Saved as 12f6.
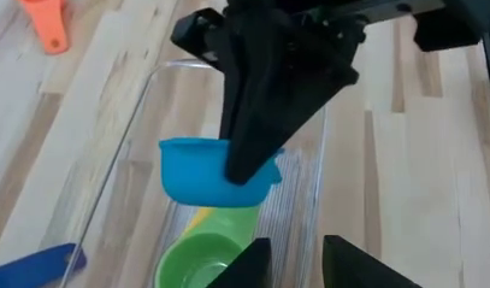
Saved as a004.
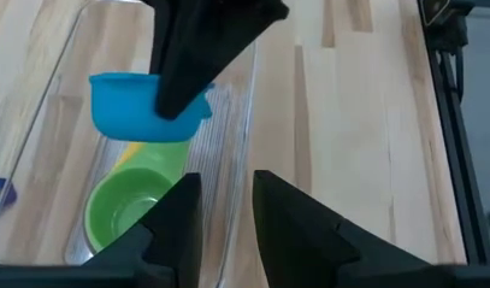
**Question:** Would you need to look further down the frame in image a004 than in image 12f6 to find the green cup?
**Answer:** no

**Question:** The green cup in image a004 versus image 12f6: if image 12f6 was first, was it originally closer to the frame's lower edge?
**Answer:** yes

